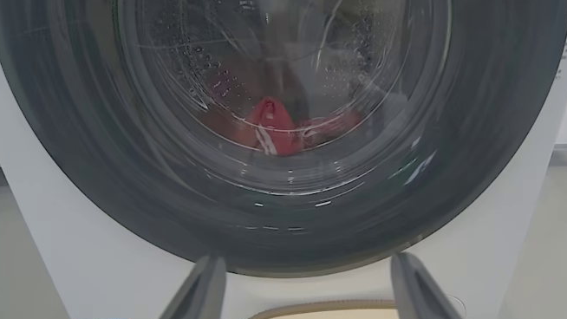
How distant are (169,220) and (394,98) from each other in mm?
251

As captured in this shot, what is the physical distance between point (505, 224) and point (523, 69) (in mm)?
191

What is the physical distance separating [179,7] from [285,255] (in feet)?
0.828

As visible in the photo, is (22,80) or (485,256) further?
(485,256)

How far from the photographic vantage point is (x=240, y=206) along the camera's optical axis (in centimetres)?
42.3

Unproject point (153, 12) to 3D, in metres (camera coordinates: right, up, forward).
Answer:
(-0.112, 0.126, 0.391)

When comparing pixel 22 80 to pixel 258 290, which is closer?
pixel 22 80

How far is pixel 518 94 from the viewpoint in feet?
1.198

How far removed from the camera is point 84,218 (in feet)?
1.426

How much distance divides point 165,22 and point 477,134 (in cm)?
29.8

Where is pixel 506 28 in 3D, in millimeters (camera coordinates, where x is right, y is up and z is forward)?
(184, 108, 356)

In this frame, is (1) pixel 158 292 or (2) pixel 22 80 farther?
(1) pixel 158 292

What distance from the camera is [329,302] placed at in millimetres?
503

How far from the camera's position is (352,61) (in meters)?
0.450

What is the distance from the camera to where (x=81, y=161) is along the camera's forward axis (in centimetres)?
38.4

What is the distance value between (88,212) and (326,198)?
240 mm

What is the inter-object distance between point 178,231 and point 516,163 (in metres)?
0.352

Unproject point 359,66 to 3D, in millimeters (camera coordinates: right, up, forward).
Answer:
(79, 95, 450)

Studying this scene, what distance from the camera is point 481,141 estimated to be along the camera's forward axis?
381mm

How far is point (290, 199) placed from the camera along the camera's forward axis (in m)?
0.419

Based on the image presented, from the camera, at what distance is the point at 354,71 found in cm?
45.1
